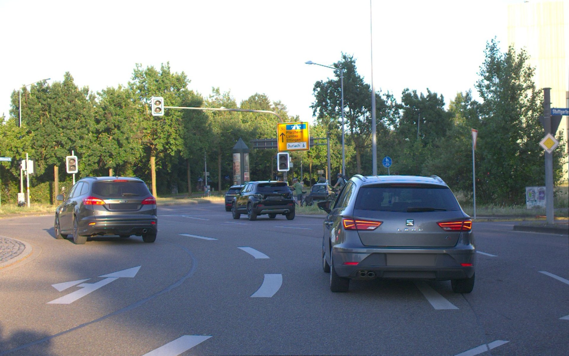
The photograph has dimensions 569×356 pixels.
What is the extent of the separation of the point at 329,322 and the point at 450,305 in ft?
6.37

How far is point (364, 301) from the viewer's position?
11584mm

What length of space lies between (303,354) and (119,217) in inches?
530

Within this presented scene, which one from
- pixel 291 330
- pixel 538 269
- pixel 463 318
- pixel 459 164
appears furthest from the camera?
pixel 459 164

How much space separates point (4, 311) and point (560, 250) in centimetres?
1198

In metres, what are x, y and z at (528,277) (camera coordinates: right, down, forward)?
(3.48, 1.44, 14.39)

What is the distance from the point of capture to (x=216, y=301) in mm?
11523

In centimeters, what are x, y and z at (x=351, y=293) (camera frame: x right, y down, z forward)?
(80, 138, 1183)

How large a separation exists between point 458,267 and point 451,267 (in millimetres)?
81

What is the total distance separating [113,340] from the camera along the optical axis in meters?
8.88

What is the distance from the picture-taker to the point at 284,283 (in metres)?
13.5

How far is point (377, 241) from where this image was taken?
1110 centimetres

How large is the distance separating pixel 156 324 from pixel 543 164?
38680mm

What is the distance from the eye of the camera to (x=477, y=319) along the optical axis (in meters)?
10.1

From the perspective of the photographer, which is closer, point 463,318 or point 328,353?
point 328,353

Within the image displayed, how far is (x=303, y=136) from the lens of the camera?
173ft

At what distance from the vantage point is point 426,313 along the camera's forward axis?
10624 millimetres

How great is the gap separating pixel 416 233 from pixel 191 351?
3.47 meters

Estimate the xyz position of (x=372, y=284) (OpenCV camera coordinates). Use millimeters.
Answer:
(1001, 1209, 11285)

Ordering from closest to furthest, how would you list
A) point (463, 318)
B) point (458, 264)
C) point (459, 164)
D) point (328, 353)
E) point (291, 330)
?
point (328, 353) < point (291, 330) < point (463, 318) < point (458, 264) < point (459, 164)

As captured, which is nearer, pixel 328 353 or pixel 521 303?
pixel 328 353

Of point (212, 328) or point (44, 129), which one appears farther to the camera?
point (44, 129)

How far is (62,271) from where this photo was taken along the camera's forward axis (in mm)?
15112
